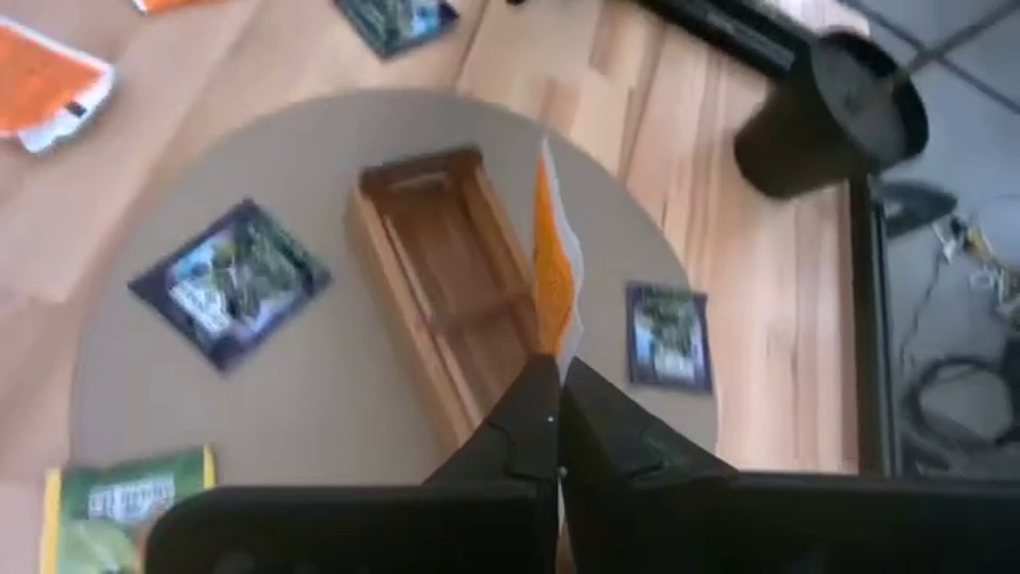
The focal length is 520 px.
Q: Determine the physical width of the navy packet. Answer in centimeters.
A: 7.5
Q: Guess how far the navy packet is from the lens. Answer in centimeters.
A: 27.4
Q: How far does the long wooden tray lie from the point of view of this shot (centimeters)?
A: 31.4
